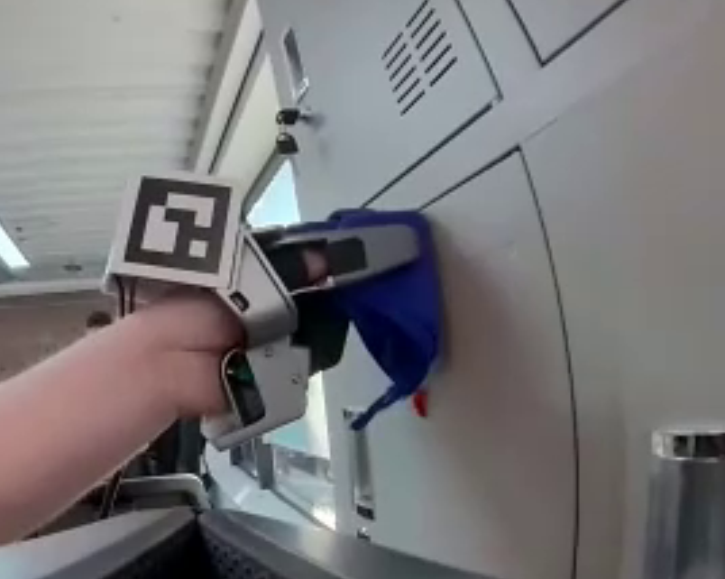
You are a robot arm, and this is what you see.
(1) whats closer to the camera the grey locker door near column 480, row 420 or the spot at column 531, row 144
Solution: spot at column 531, row 144
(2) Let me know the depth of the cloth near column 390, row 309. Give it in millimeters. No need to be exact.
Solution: 273
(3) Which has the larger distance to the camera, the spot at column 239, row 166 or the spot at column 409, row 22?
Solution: spot at column 239, row 166
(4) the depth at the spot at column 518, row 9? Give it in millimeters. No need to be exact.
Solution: 219
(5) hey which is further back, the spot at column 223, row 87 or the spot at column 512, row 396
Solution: spot at column 223, row 87
